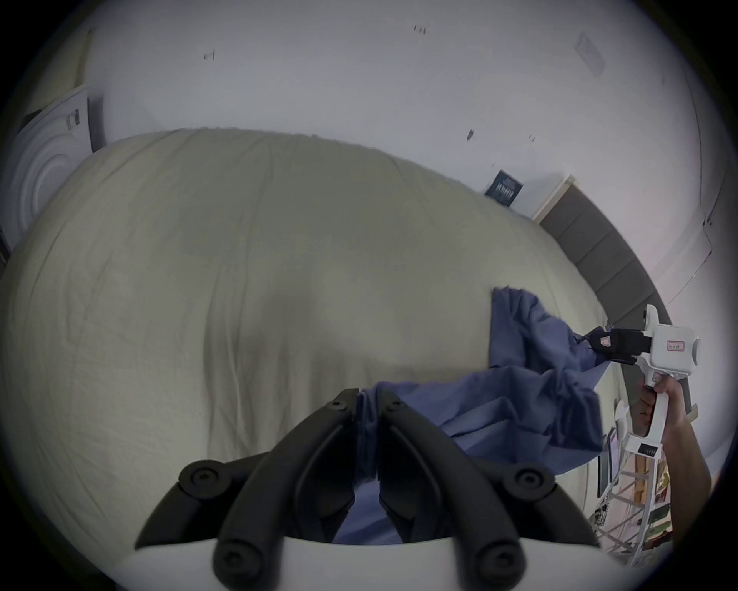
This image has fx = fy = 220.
The distance between the lens and point <503, 348> is 0.260 m.
distance from point <393, 262> to point <224, 368> is roughly 0.230 m
Depth-wise, of point <224, 368> and point <306, 186>, the nearer is point <224, 368>.
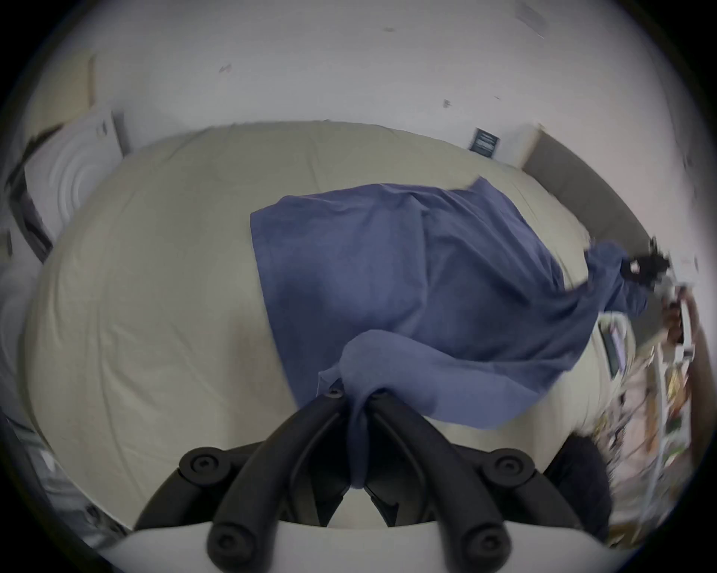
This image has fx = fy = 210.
The distance between the lens and point <400, 170> is 0.444 m.
distance from point <214, 192> to point <266, 265> is roughly 0.206 m
Depth-wise, of point <312, 325> and point <214, 192>, the nearer is point <312, 325>.
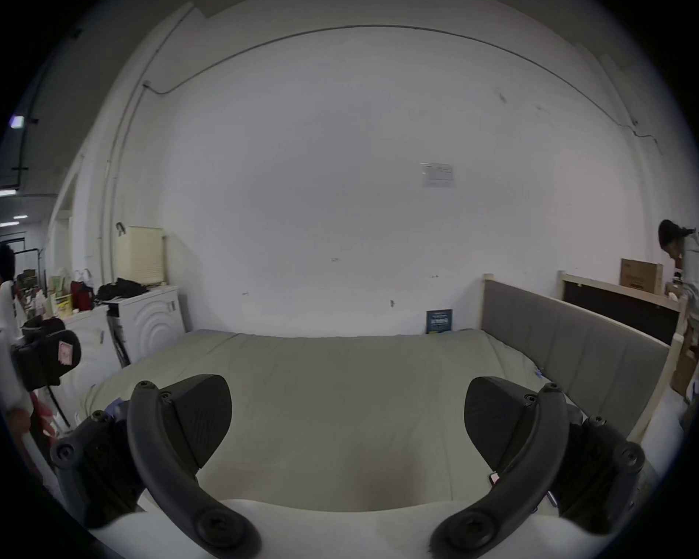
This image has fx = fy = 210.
The distance between the lens and point <473, 131> is 1.049 m.
distance from point <354, 150> to point <346, 197> is roughly 0.317 m
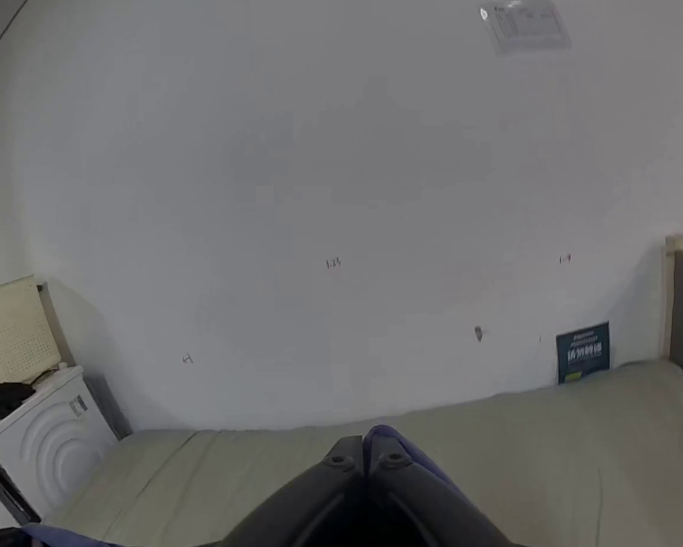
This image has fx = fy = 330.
The distance between the lens and point <222, 58> is 0.830 m.
distance from point <430, 234> to point <136, 437> is roughly 1.353 m
